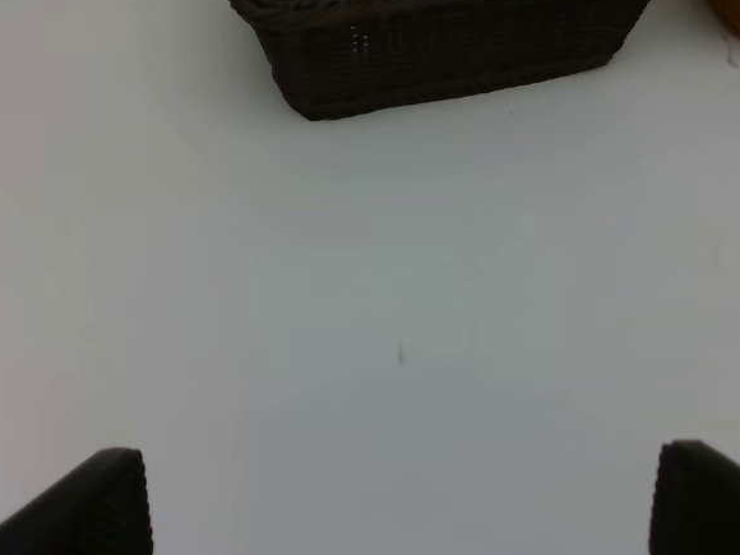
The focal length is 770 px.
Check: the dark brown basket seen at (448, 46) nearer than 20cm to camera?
No
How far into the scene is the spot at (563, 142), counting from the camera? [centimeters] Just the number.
50.6
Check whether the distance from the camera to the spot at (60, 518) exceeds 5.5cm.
Yes
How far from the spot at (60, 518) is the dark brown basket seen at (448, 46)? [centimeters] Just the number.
42.8
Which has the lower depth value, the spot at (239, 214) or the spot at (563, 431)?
spot at (563, 431)
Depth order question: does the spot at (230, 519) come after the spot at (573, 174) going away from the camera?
No
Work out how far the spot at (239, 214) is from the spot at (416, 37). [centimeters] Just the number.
15.0
